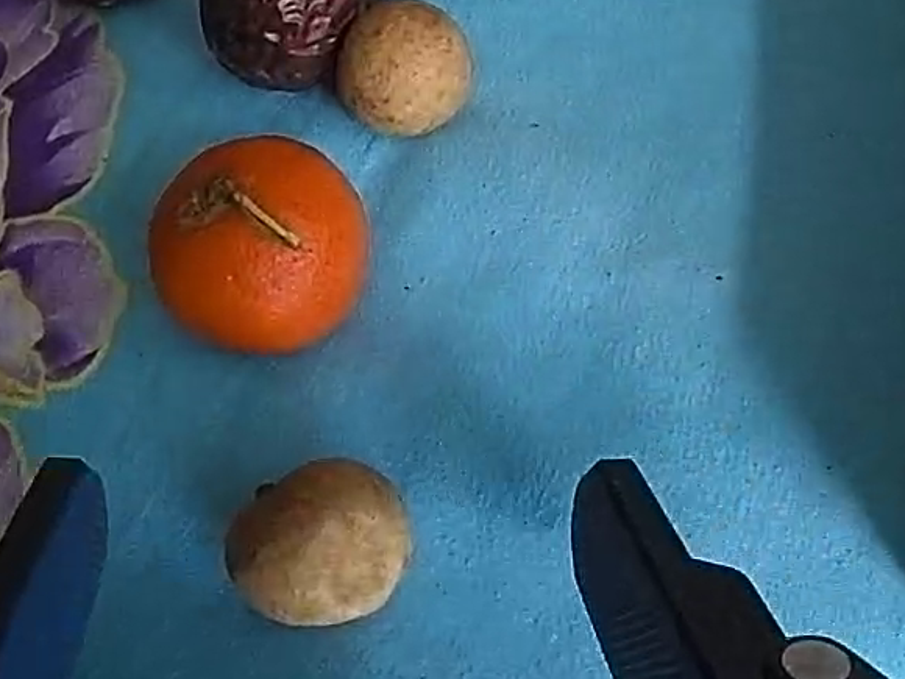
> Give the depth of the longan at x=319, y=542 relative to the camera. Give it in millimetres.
Approx. 117 mm.
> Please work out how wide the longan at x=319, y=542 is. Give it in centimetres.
Approx. 2.5 cm.
